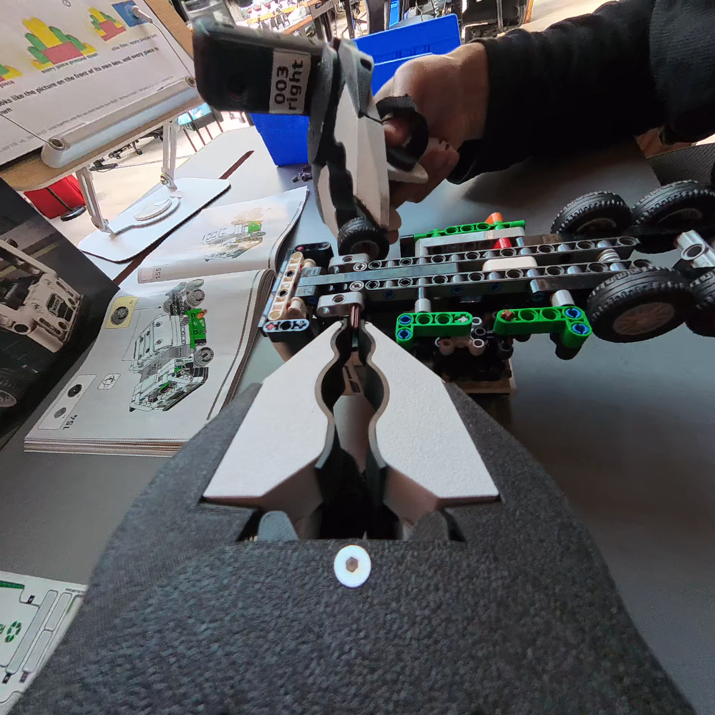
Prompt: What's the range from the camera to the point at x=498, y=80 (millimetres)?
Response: 260 mm.

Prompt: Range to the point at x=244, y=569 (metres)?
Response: 0.049 m.

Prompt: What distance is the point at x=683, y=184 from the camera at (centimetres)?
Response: 12.9 cm.

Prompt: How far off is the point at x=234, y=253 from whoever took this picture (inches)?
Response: 13.1 in.

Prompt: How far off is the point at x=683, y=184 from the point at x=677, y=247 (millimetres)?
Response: 26 mm.

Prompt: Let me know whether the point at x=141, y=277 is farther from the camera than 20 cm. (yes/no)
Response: Yes.

